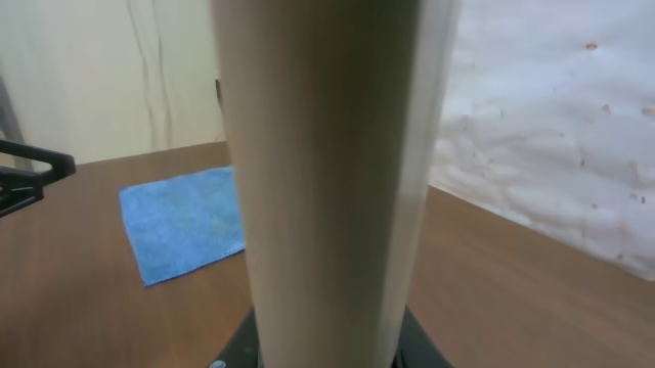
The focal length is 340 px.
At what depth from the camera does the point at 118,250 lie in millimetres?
440

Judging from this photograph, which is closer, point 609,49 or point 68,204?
point 609,49

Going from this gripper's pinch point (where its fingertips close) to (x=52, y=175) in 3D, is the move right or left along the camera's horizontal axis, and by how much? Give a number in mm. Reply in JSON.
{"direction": "left", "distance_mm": 213}

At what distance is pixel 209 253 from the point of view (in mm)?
432

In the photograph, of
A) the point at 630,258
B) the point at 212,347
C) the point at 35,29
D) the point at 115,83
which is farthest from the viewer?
the point at 115,83

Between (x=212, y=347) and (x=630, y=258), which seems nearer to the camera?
(x=212, y=347)

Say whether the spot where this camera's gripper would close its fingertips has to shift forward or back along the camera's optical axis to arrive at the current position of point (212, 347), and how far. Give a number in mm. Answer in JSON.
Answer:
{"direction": "forward", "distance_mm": 207}

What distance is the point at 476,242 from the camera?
0.459 m

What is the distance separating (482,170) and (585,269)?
19.7 cm

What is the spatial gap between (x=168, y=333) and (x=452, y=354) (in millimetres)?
265

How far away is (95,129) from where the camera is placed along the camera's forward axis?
131.7cm

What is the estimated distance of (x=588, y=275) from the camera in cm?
39.4

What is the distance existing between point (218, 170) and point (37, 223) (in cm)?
29.9

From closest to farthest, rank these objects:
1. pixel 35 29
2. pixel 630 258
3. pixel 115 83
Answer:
pixel 630 258
pixel 35 29
pixel 115 83

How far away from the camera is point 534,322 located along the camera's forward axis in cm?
33.0

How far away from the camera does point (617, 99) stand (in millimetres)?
386

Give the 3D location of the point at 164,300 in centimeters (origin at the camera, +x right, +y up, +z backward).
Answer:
(-17.3, -12.2, -35.8)

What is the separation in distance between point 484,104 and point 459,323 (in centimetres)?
34.3

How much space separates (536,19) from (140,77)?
1346 millimetres

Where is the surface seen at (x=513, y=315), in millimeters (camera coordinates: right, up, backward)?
(192, -132, -340)

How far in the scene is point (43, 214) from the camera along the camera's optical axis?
0.529 metres

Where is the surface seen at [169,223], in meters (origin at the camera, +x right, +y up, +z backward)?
(-0.233, -0.055, -0.499)

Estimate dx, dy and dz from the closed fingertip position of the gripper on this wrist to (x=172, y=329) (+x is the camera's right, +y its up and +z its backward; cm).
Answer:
(-14.8, -10.4, -22.4)

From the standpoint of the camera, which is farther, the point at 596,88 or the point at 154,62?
the point at 154,62

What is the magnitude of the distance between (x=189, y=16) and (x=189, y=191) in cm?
101.3

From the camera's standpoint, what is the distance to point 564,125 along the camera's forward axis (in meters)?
0.435

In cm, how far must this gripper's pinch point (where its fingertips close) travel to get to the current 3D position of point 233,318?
27.3
